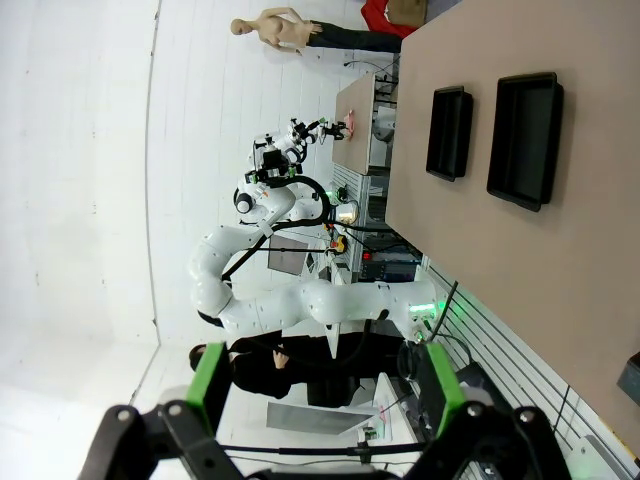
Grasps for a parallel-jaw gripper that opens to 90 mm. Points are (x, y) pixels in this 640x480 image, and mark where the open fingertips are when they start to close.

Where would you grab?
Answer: [[534, 67], [536, 98]]

